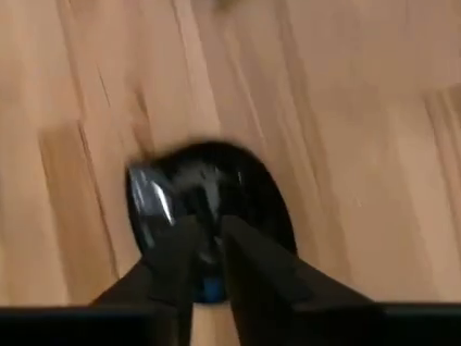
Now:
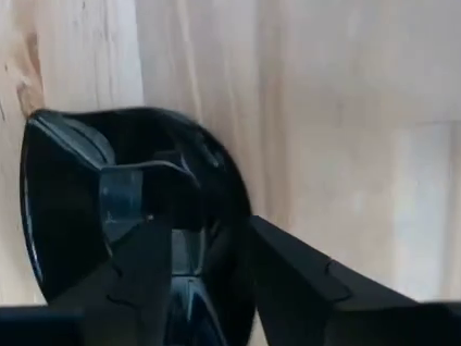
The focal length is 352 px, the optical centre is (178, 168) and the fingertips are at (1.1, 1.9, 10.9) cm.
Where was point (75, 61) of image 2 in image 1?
[171, 106]
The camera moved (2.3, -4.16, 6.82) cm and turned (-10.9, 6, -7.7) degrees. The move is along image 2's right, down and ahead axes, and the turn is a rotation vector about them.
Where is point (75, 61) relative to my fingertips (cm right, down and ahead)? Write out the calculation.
In image 1: (171, 106)
Lens distortion: small
Corrected for the turn = (171, 106) rotated by (10.9, -6, 7.7) degrees = (146, 30)
Shift in x = 146 − 75 = 71 px
Pixels from centre = 146 − 178 = -32 px
Depth = (focal length × move right − pixels from centre × move ahead) / shift = (352 × 2.3 − (-32) × 6.82) / 71 = (809.6 − (-218.24)) / 71 = 1027.84 / 71 = 14.5 cm
Right of the camera = (x − centre x) × depth / focal length = (75 − 178) × 14.5 / 352 = -4.2 cm
Down from the camera = (y − centre y) × depth / focal length = (61 − 168) × 14.5 / 352 = -4.4 cm
From the fingertips = (right, down, depth) − fingertips = (-4.2, -4.4, 14.5) − (1.1, 1.9, 10.9) = (-5.3, -6.3, 3.6) cm
Is that point where the fingertips would close? no
